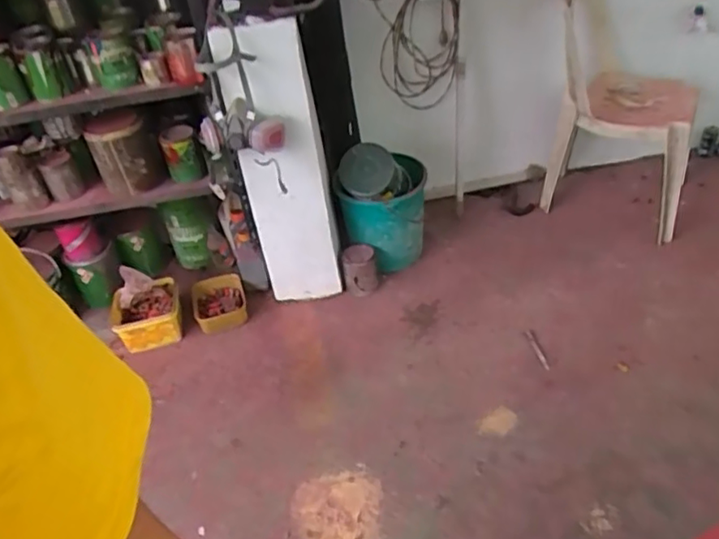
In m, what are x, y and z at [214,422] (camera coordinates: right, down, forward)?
(-0.399, 0.422, 1.697)

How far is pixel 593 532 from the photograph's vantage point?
1310 mm

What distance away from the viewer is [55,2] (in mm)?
1943

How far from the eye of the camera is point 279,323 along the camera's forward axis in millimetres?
2007

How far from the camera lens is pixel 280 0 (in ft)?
5.79

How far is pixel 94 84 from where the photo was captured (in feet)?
6.06

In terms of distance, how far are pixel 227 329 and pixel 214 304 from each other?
0.14 metres

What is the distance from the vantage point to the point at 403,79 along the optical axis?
2.29 m

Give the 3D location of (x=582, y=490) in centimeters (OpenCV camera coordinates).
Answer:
(50.4, 50.0, 139.2)

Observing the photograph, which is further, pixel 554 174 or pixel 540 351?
pixel 554 174

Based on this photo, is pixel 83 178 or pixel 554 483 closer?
pixel 554 483

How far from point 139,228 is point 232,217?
44.9cm

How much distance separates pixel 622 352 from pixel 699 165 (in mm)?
1094

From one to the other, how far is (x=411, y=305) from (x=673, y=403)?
2.530ft

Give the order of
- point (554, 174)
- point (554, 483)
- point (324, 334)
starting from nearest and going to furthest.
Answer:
point (554, 483) < point (324, 334) < point (554, 174)

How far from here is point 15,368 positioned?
0.852 ft

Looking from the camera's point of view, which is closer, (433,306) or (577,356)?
(577,356)

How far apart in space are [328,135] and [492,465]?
1371 millimetres

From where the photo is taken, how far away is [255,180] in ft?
5.78

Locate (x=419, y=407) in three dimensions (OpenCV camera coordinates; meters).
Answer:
(0.156, 0.362, 1.610)

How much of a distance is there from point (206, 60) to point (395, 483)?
1.18 meters

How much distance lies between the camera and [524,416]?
5.078 ft

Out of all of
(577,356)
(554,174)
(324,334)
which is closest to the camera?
(577,356)
